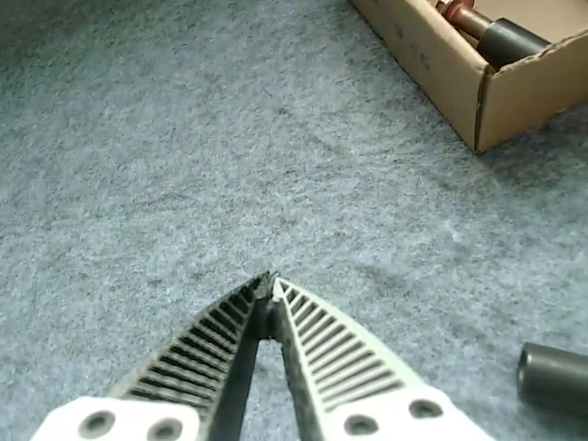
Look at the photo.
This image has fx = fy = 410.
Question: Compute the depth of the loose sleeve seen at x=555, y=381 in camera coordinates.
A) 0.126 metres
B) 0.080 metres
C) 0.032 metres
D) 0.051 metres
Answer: A) 0.126 metres

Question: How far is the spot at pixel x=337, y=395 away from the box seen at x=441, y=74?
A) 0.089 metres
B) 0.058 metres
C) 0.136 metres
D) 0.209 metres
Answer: C) 0.136 metres

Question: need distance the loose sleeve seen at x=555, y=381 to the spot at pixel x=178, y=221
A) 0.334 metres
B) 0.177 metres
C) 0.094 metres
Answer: B) 0.177 metres

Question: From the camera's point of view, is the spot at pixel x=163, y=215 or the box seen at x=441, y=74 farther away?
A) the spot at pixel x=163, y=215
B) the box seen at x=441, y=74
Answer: A) the spot at pixel x=163, y=215

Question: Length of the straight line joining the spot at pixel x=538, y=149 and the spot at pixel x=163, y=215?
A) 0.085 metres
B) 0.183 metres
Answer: B) 0.183 metres

